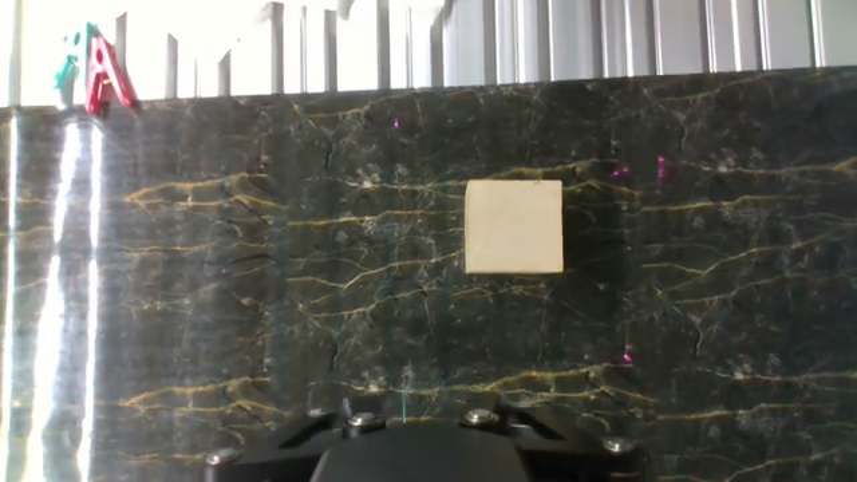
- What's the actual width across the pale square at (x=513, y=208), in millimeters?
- 61 millimeters
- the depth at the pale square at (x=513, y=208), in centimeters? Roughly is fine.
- 38 centimeters
